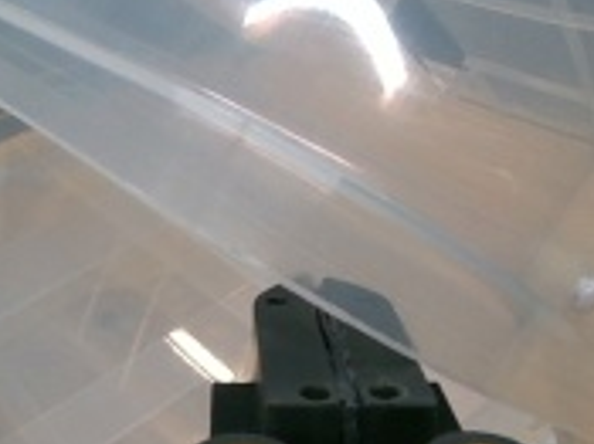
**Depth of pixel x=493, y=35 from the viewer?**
Around 10.1 centimeters.

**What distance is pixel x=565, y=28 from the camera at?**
Around 10.0 centimeters.

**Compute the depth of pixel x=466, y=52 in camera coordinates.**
Around 10.1 centimeters.

